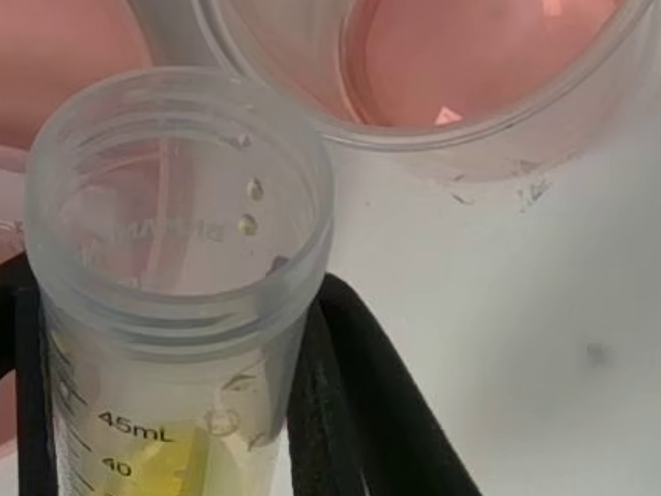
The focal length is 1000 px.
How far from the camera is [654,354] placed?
0.877 feet

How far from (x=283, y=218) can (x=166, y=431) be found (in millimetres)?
28

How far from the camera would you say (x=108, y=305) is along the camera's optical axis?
0.10m

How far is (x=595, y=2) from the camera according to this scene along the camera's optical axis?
0.893 feet

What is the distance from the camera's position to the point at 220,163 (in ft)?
0.38

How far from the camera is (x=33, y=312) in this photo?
112 millimetres

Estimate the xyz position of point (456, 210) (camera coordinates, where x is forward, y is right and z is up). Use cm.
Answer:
(27.9, 3.1, 0.9)

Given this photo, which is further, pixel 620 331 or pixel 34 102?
pixel 34 102

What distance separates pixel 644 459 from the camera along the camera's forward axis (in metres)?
0.27

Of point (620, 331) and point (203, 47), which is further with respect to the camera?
point (203, 47)

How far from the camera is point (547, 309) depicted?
274mm

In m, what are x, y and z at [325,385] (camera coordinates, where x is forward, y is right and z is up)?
(0.108, -0.001, -0.015)

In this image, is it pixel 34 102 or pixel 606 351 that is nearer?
pixel 606 351

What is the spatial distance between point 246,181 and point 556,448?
17.9 cm

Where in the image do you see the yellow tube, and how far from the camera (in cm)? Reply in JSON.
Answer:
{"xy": [170, 441], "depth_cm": 11.4}

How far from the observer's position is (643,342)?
0.880 ft

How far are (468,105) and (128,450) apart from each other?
0.18 m
